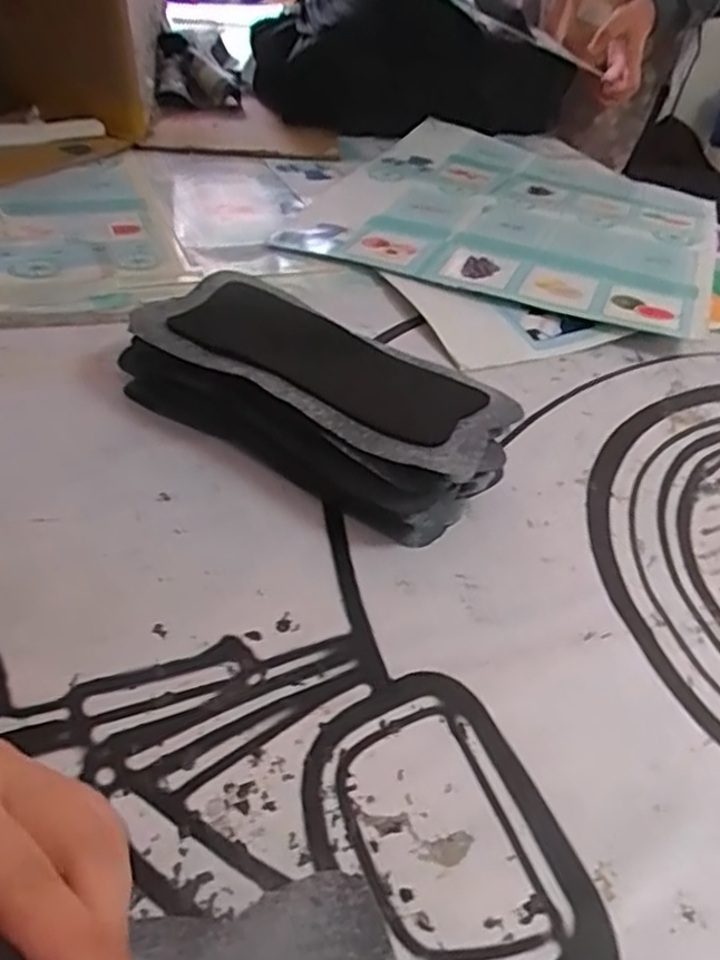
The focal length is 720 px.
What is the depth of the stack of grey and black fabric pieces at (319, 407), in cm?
44.9
